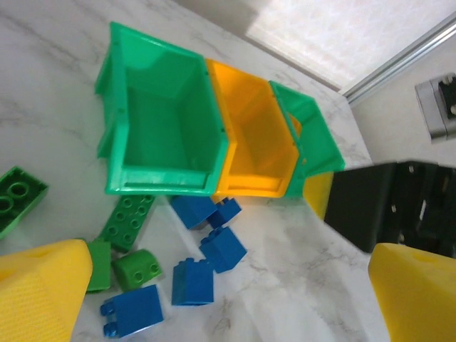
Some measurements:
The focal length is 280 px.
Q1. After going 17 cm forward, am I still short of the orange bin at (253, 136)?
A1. Yes

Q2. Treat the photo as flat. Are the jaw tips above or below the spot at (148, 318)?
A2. Above

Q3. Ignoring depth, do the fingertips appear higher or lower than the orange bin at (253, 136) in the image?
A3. Lower

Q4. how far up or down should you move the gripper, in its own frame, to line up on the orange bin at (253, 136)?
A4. 10.1 cm down

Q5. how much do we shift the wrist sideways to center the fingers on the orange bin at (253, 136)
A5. 3.5 cm right

